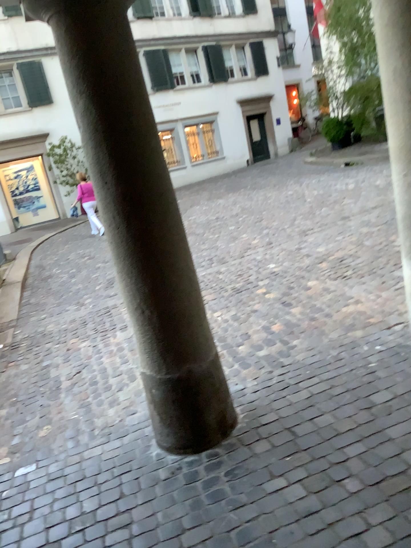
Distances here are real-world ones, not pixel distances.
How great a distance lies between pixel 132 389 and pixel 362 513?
1816mm

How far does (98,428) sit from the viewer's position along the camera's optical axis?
271 centimetres

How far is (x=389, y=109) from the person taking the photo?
97.8 inches

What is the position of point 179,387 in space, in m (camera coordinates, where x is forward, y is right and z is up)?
(2.19, -0.12, -0.58)

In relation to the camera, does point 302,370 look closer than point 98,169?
No

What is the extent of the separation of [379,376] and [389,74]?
164 centimetres

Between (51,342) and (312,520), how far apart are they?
3425 millimetres

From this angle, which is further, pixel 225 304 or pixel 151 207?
pixel 225 304

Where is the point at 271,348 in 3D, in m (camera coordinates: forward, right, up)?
(3.14, 0.47, -0.56)

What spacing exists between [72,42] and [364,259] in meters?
3.46

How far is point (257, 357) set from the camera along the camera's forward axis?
307cm

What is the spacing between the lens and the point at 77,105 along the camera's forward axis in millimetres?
1960

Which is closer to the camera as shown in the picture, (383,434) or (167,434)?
(383,434)

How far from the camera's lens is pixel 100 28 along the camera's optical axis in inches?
72.8

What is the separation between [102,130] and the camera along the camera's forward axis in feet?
6.32

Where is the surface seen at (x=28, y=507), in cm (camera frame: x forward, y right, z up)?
(214, -84, -113)

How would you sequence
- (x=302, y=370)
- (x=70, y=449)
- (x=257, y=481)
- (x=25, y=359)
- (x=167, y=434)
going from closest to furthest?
(x=257, y=481) < (x=167, y=434) < (x=70, y=449) < (x=302, y=370) < (x=25, y=359)

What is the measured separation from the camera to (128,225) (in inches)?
79.6

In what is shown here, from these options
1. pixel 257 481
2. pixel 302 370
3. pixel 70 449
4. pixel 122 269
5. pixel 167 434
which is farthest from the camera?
pixel 302 370

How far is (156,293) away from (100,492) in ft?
3.17

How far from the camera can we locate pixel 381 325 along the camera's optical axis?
3.09m

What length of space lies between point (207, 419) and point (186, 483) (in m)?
0.32

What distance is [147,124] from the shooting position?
6.58 feet
